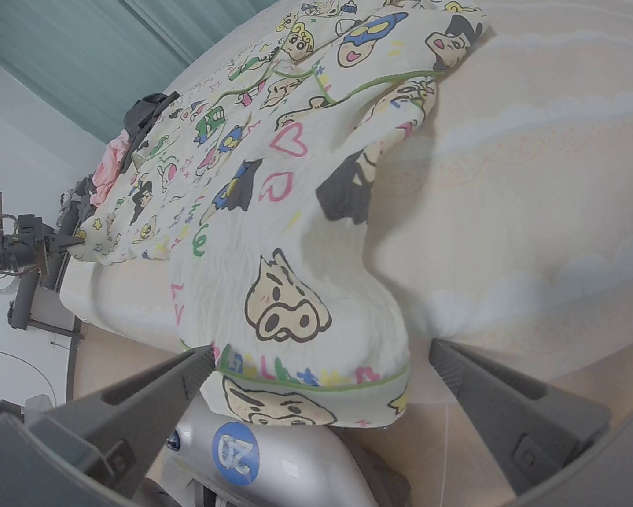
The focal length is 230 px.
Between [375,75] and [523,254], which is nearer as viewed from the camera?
[523,254]

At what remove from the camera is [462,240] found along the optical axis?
73 millimetres

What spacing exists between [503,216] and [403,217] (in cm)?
3.8

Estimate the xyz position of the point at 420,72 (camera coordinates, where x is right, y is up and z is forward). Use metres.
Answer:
(0.053, 0.091, 0.089)

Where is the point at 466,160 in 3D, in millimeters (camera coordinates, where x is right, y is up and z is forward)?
(62, 37, 79)

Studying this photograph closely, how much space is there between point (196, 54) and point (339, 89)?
186.3 centimetres

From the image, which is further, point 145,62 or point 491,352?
point 145,62

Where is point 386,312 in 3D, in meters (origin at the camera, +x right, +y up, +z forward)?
(0.023, -0.020, 0.072)

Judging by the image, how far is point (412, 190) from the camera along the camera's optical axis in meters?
0.087

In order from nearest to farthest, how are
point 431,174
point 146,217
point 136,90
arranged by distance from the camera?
point 431,174 → point 146,217 → point 136,90

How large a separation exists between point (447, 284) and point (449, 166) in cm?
4.8

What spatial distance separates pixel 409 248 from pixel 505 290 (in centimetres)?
3.8

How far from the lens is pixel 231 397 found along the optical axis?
0.289ft

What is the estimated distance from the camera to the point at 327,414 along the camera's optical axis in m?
0.076

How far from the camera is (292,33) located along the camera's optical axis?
0.590 ft

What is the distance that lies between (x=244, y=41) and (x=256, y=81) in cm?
42.8

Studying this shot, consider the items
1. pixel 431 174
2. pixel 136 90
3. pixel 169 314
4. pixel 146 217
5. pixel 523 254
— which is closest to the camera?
pixel 523 254

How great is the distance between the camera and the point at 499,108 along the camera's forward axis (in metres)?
0.076

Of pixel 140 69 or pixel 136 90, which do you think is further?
pixel 136 90

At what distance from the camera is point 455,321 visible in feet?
0.239

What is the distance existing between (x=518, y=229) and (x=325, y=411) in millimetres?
95

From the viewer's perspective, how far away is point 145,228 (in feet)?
0.698

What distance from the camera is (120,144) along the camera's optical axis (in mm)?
527
